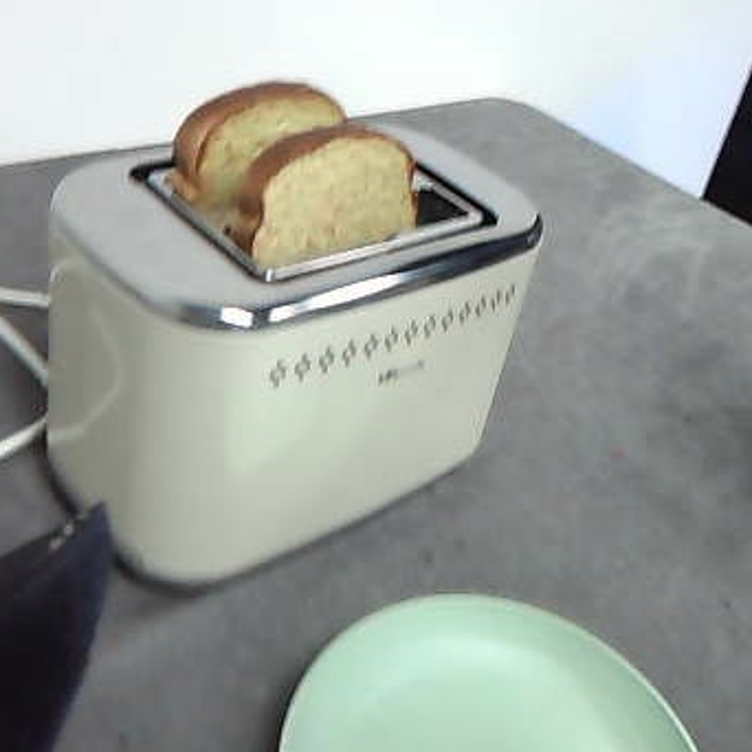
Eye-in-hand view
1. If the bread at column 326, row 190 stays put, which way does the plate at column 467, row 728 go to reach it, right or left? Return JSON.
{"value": "left"}
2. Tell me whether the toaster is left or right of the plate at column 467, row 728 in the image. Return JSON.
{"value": "left"}
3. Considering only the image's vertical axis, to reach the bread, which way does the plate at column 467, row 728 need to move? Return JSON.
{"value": "up"}
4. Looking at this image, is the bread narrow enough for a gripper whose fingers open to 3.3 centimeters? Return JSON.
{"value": false}
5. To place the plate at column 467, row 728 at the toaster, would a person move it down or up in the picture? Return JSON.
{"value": "up"}
